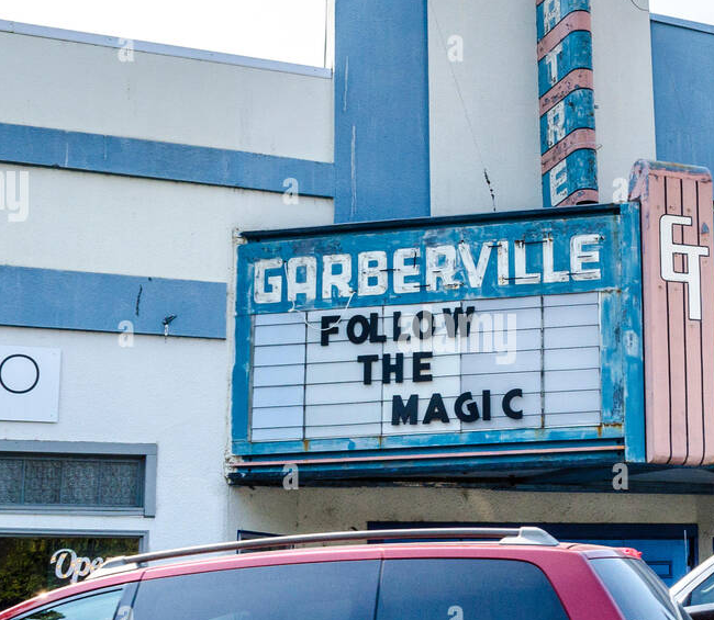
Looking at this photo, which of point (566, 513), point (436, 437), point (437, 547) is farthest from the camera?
point (566, 513)

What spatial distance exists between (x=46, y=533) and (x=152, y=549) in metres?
1.01

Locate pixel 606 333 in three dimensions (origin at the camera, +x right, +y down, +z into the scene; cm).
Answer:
(221, 20, 1155)

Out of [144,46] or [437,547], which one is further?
[144,46]

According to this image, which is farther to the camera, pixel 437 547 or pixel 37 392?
pixel 37 392

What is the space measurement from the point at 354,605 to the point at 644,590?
1302 mm

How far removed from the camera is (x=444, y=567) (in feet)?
18.7

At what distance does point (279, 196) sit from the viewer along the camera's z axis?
1347 cm

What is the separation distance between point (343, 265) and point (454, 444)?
6.62 ft

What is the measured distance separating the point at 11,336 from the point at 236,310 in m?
2.08

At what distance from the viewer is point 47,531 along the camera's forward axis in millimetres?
12167

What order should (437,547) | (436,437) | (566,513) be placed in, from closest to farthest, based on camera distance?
1. (437,547)
2. (436,437)
3. (566,513)

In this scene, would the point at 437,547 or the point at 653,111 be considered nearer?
the point at 437,547

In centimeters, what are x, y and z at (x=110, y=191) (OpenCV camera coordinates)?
(-235, -113, 1297)

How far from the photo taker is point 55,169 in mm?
12841

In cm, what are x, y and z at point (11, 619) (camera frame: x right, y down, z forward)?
(-162, 146, 626)

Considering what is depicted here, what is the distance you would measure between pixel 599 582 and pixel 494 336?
21.3 feet

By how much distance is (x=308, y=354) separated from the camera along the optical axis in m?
12.5

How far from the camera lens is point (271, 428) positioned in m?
12.4

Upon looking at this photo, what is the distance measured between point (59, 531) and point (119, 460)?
848 millimetres

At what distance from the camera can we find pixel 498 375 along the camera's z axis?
468 inches

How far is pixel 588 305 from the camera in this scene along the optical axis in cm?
1170

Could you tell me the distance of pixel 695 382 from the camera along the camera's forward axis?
11576 millimetres
